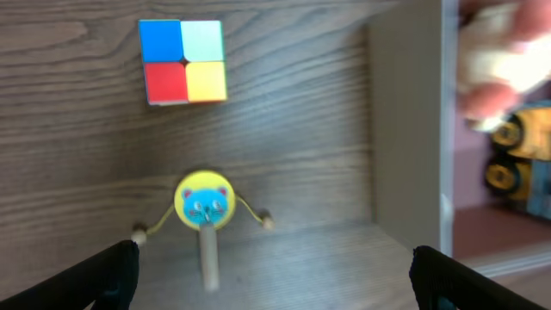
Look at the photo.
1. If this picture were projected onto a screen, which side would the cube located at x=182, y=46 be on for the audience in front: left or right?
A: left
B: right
A
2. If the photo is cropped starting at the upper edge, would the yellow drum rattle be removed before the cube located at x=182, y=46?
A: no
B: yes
A
